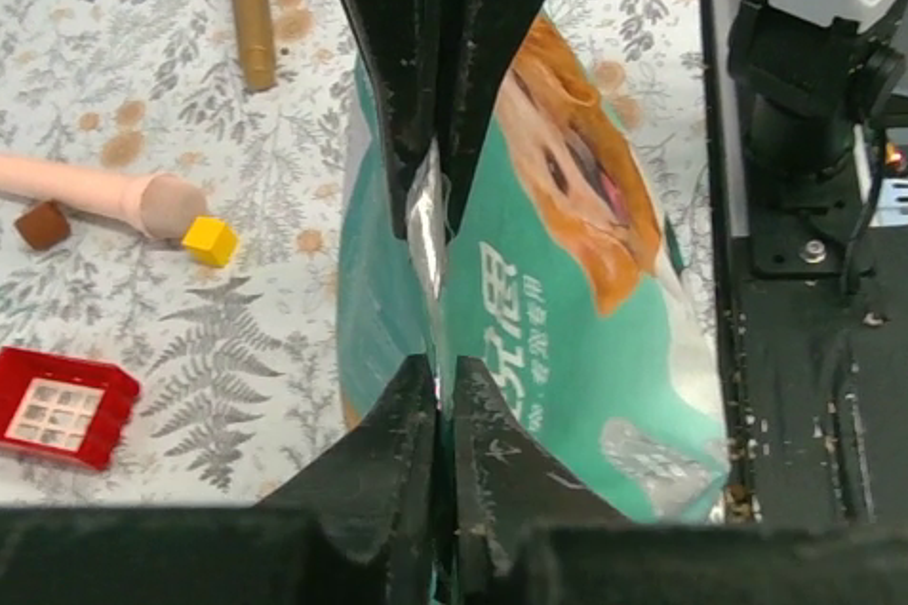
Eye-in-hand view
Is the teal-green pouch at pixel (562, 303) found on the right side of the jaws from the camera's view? Yep
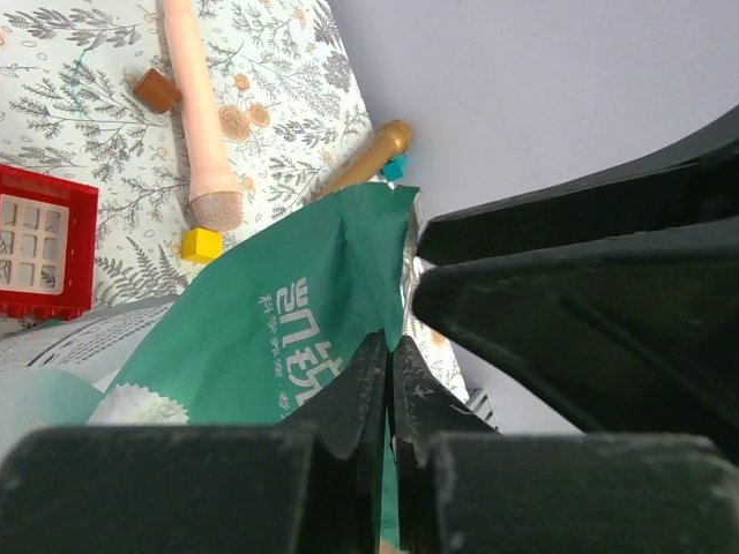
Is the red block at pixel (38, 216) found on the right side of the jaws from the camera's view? Nope
